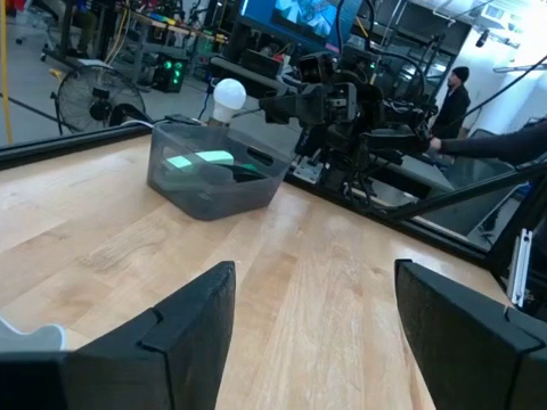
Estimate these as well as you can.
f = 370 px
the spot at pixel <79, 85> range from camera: 235 centimetres
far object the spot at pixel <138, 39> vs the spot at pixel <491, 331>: the spot at pixel <138, 39>
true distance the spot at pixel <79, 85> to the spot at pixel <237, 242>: 237 centimetres
